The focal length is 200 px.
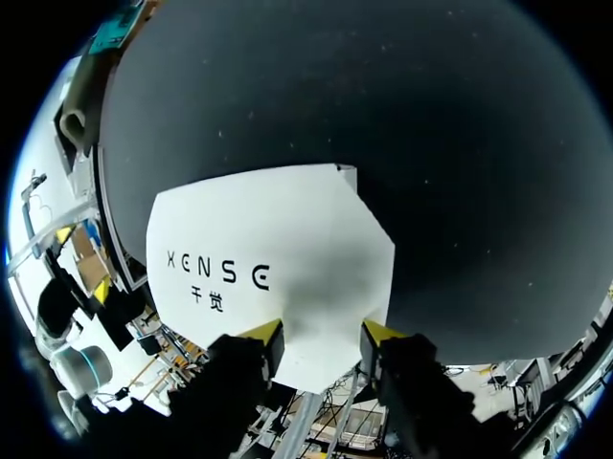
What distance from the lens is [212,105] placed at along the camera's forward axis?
0.138 meters

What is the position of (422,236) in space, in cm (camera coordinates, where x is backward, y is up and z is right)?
(-12.9, 0.5, 7.3)

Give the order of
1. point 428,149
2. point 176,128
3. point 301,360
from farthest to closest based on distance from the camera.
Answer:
point 176,128, point 301,360, point 428,149

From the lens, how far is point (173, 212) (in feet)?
0.500

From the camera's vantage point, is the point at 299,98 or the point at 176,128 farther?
the point at 176,128

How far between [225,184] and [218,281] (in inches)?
2.85

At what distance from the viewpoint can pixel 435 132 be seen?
0.321 feet

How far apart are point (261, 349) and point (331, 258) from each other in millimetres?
60

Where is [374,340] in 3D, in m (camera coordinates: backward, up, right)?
(-0.089, -0.048, 0.028)

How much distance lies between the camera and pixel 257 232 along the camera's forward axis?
0.120m

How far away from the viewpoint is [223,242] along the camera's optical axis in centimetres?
13.1

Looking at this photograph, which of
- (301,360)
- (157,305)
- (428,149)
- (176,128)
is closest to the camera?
(428,149)

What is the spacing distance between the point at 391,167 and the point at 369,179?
0.017 m

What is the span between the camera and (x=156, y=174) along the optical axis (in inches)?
8.07

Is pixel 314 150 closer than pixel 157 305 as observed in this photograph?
Yes

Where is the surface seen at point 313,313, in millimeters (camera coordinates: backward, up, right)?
(-117, -42, -3)

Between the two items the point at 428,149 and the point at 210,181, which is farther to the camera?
the point at 210,181

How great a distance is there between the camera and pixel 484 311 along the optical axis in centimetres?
13.0

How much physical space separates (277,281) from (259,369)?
62 millimetres

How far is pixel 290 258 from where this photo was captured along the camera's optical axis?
0.115 m

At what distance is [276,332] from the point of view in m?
0.094

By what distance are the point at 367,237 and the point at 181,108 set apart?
0.797 ft

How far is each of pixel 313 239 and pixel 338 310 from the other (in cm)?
4.5
